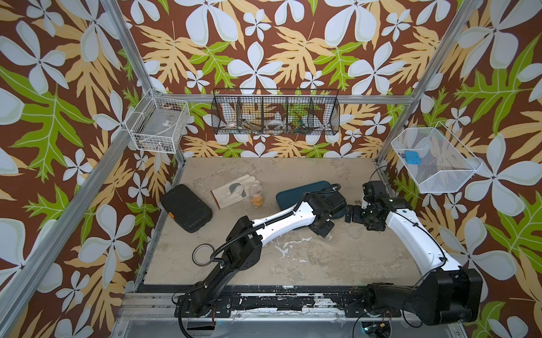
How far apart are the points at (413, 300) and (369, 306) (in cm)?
25.7
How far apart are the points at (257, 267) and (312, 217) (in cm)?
40.1
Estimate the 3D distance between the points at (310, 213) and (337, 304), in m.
0.428
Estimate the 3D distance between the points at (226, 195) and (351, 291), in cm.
70.1
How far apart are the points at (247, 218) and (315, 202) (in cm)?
21.0
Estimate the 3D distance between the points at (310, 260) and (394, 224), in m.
0.418
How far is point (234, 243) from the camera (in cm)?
55.0
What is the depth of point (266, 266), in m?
0.851
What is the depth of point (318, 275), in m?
0.834
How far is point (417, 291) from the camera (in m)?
0.454
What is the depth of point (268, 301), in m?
0.771
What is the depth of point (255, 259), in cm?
53.6
